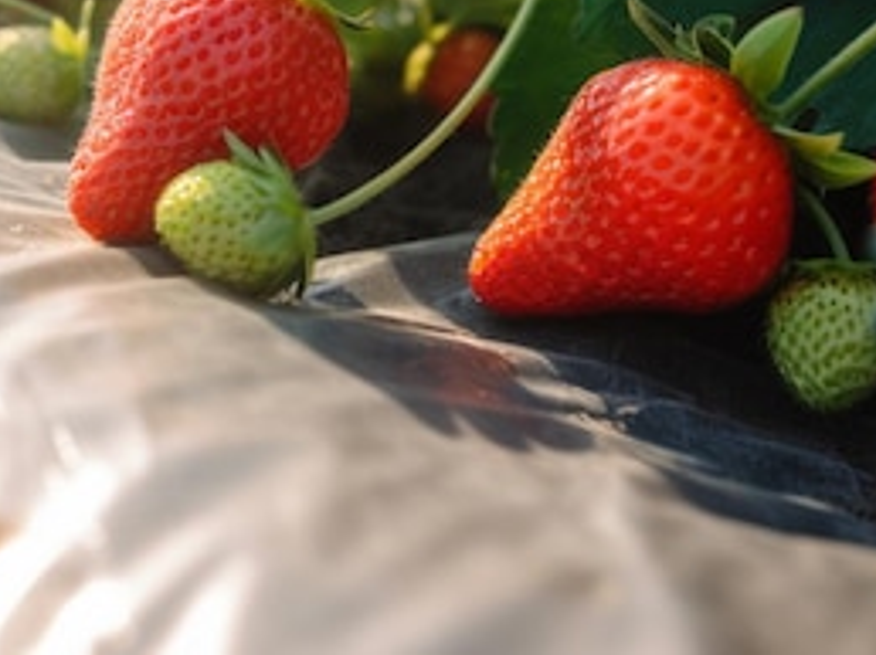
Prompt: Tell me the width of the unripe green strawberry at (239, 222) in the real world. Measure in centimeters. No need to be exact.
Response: 2 centimeters

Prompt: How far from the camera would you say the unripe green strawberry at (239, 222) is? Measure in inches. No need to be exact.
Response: 16 inches

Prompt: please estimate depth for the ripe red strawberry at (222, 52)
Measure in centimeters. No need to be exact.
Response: 41 centimeters

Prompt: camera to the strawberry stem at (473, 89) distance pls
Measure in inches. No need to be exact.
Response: 17 inches

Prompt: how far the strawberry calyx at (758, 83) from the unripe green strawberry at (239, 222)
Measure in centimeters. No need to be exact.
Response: 6 centimeters

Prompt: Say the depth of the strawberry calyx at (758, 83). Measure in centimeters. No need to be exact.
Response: 40 centimeters

